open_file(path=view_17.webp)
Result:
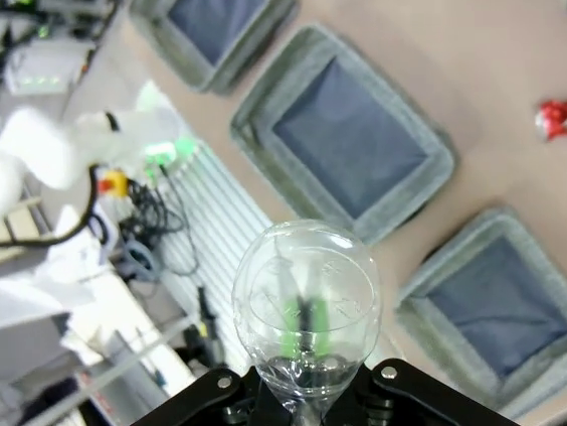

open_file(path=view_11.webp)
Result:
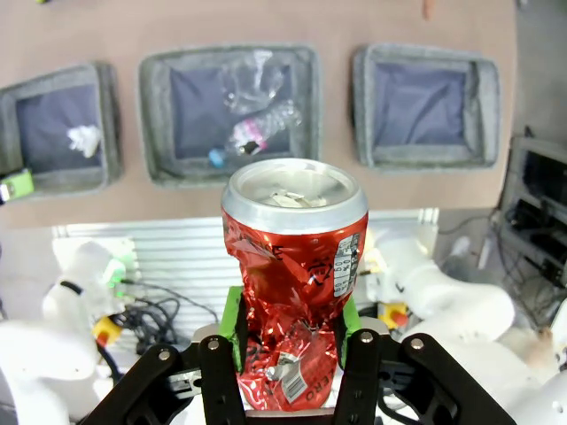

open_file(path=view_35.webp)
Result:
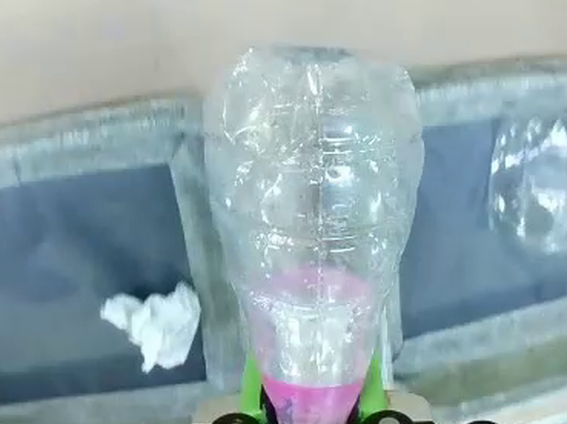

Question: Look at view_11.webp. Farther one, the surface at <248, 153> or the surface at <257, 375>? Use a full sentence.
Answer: Of the surface at <248, 153> and the surface at <257, 375>, the more distant from the viewpoint is the surface at <248, 153>.

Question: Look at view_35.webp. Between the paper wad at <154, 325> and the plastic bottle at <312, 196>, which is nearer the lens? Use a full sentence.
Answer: The nearer to the camera, of the plastic bottle at <312, 196> and the paper wad at <154, 325>, is the plastic bottle.

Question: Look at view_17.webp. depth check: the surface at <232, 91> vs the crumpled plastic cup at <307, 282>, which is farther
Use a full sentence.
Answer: Comparing how far the surface at <232, 91> and the crumpled plastic cup at <307, 282> are from the camera, the farther is the surface at <232, 91>.

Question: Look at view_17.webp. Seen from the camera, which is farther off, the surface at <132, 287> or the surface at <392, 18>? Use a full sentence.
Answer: Out of the surface at <132, 287> and the surface at <392, 18>, the one further from the camera is the surface at <132, 287>.

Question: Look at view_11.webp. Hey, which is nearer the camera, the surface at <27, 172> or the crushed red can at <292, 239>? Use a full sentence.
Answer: Depth-wise, of the surface at <27, 172> and the crushed red can at <292, 239>, the nearer is the crushed red can at <292, 239>.

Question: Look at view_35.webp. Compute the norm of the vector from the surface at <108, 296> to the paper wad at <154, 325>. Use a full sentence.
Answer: The actual distance between the surface at <108, 296> and the paper wad at <154, 325> is close to 50mm.

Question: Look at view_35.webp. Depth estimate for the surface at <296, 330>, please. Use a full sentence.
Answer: Seen from the camera, the surface at <296, 330> lies at a depth of 106mm.

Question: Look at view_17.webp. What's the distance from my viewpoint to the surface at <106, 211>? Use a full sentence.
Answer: Along the camera's viewing axis, the surface at <106, 211> is 1083mm out.

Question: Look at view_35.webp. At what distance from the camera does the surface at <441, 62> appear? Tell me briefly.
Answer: The surface at <441, 62> appears at a camera distance of 358mm.

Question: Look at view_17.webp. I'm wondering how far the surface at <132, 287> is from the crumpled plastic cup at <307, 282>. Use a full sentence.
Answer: Taking depth into account, the crumpled plastic cup at <307, 282> and the surface at <132, 287> are 1053mm apart.

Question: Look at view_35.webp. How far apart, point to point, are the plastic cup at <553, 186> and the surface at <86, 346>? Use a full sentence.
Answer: The 3D distance between the plastic cup at <553, 186> and the surface at <86, 346> comes to 355mm.

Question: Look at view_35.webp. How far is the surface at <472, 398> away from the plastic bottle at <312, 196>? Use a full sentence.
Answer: The distance separating the surface at <472, 398> and the plastic bottle at <312, 196> is roughly 321mm.

